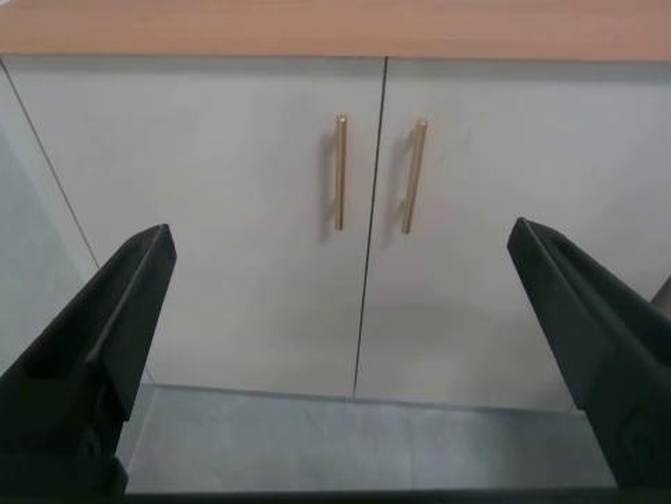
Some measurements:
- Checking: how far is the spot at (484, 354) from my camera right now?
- 75.5 cm
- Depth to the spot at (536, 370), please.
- 77.8 cm
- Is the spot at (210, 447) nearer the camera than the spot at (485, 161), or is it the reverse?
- The spot at (485, 161)
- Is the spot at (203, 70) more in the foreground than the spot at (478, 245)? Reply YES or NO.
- YES
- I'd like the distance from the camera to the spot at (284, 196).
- 54.5 cm
